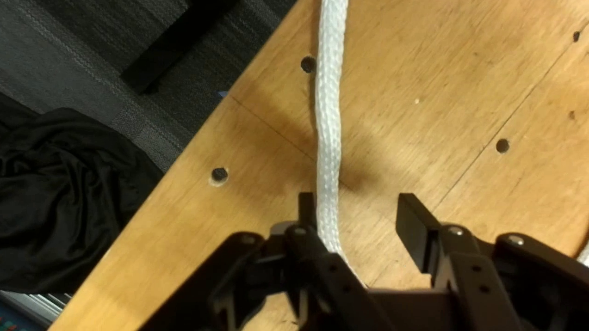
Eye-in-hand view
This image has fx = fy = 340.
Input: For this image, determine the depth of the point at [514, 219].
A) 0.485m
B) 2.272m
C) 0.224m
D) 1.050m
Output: C)
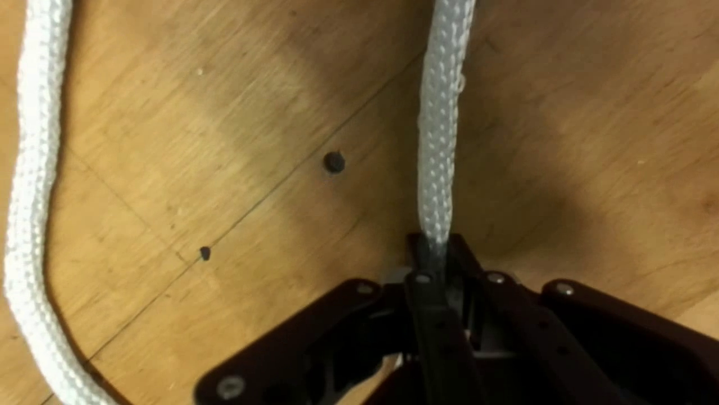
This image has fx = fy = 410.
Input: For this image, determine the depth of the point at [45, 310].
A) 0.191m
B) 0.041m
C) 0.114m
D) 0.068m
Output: A)
